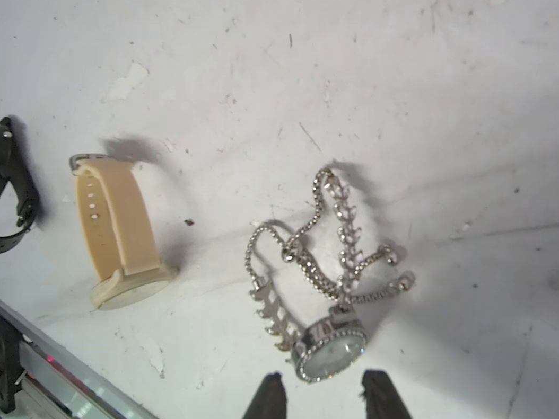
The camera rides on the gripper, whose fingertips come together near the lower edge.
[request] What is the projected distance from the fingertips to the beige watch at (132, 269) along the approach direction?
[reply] 52 mm
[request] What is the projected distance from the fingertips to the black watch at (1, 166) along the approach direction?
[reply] 140 mm
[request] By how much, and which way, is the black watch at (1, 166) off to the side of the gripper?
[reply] left by 202 mm
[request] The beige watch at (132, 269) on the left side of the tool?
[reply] yes
